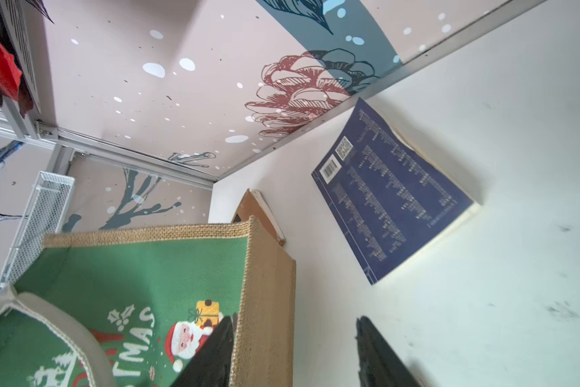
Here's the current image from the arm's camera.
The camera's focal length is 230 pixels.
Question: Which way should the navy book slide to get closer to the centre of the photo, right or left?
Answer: Left.

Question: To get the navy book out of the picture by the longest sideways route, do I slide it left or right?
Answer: Left.

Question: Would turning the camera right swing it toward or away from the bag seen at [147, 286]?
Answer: Away from.

